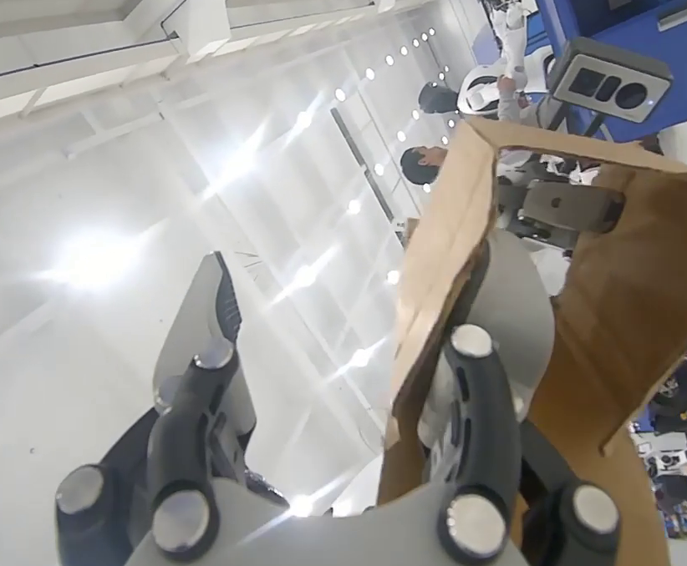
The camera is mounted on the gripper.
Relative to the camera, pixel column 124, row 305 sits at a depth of 3.27 metres.
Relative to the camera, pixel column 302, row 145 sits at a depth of 5.16 metres.
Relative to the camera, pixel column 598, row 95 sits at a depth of 0.25 metres.
